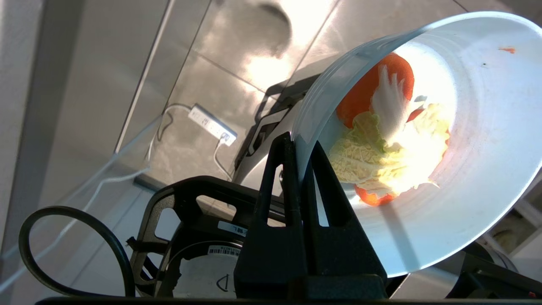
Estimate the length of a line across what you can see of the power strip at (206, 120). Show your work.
Actual span ~ 20.9 cm
Edges: (191, 109), (234, 140)
Span in the image = sqrt((234 - 191)**2 + (140 - 109)**2) = 53 px
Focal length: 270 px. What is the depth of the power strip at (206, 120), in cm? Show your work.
Distance = focal length * actual span / span in the image = 270 * 20.9 / 53 = 106.5 cm
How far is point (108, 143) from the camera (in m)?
0.61
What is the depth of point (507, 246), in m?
1.05
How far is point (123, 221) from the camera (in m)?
1.05
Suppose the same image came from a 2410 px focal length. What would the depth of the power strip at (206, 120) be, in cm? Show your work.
Distance = focal length * actual span / span in the image = 2410 * 20.9 / 53 = 950.4 cm
